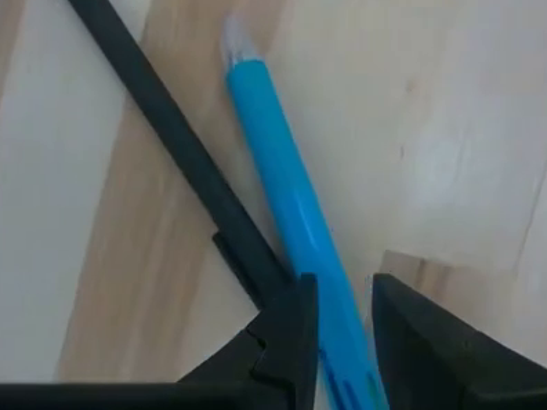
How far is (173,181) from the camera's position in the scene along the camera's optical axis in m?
0.140

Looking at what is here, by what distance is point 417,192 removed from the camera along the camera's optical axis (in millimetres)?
139

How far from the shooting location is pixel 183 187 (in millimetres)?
140

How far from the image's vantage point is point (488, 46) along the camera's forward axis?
13.8cm

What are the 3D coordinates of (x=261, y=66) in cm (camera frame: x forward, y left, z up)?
(13.1, 0.3, 4.0)

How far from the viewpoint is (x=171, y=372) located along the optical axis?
14.2 centimetres

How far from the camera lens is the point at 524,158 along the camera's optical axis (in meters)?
0.138

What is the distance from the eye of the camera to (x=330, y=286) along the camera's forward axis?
12.5 cm

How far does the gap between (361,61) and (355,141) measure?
0.082 feet

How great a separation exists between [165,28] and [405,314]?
0.110 m

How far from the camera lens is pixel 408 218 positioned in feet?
0.457

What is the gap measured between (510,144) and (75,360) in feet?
0.503

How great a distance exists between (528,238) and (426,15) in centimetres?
7.8

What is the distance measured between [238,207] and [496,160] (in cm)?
8.3

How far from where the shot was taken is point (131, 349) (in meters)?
0.142

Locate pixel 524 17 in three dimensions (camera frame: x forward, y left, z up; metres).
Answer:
(0.137, -0.079, 0.059)

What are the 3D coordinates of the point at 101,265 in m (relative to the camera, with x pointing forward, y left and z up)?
(0.141, 0.053, -0.019)

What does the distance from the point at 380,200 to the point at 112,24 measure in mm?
96
